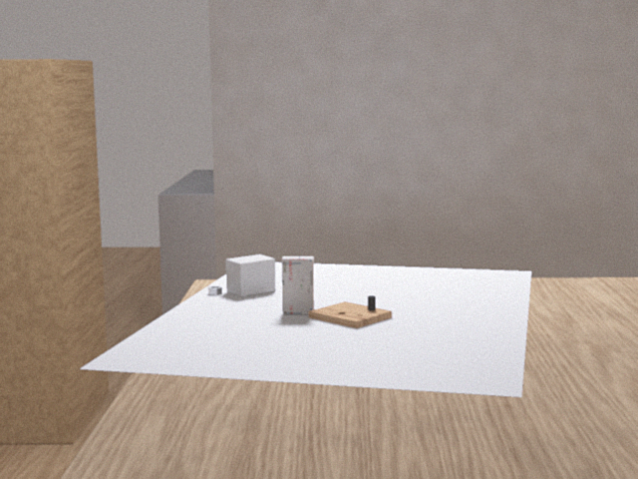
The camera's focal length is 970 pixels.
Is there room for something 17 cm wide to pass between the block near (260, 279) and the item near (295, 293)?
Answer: no
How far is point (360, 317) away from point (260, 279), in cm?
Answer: 19 cm
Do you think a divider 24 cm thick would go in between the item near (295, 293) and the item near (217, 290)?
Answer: no
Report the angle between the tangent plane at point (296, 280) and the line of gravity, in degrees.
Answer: 0 degrees
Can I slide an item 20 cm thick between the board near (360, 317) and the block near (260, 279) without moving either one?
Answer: no
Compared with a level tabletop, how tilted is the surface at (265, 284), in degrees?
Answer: 90 degrees
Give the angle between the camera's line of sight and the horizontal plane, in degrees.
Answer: 10 degrees
